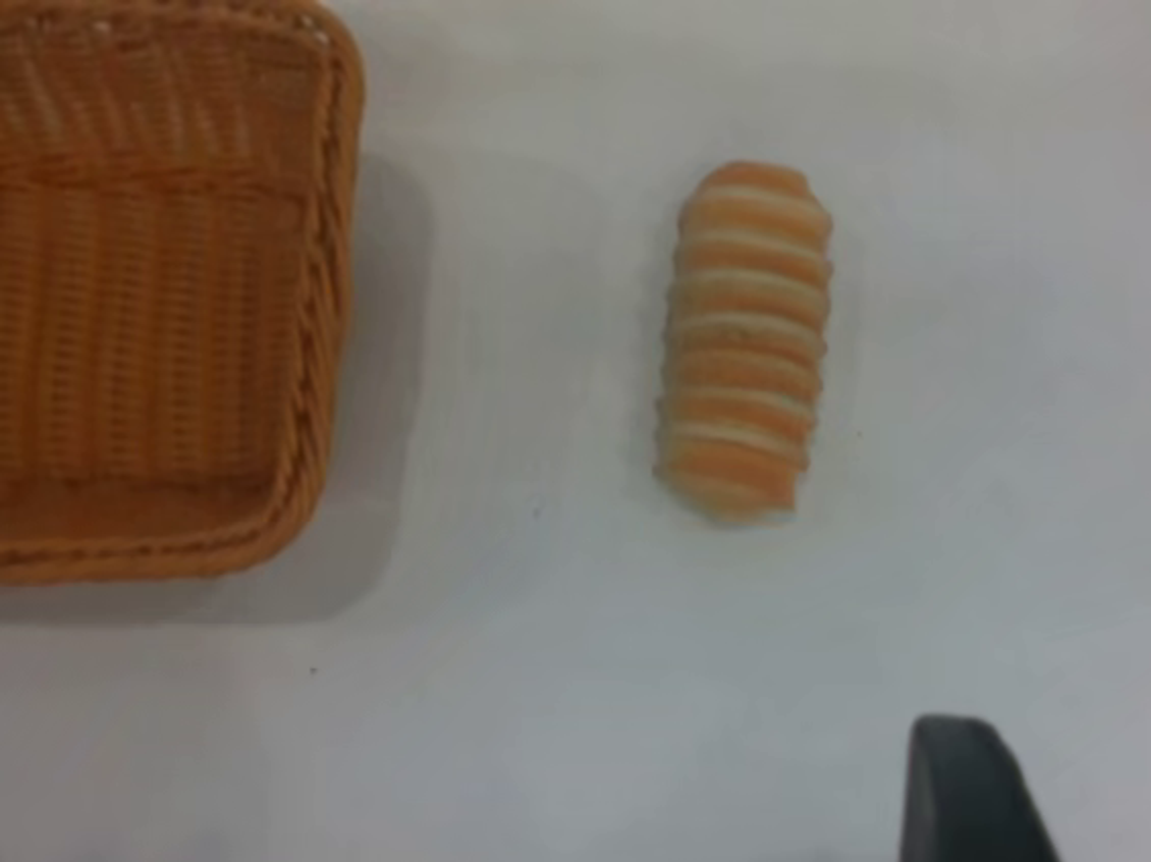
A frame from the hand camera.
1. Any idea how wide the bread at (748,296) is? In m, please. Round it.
0.06 m, roughly.
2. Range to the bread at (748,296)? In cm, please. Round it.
About 47 cm from the camera.
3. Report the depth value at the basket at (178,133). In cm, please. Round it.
49 cm or so.
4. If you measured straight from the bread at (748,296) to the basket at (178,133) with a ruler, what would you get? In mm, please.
They're about 233 mm apart.
